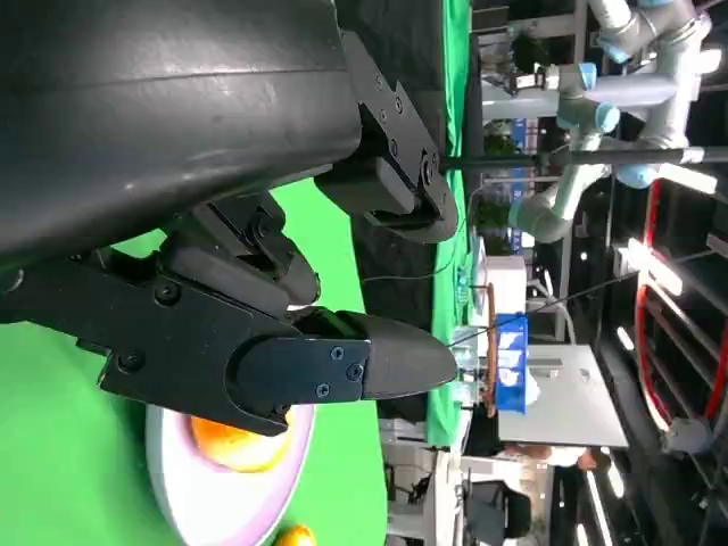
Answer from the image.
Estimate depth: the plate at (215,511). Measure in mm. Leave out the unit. 268
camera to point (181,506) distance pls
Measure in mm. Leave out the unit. 236
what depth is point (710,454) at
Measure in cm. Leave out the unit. 389.2
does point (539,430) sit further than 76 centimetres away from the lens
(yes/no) yes
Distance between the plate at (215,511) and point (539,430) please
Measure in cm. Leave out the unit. 126.1
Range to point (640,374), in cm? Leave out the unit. 516.5
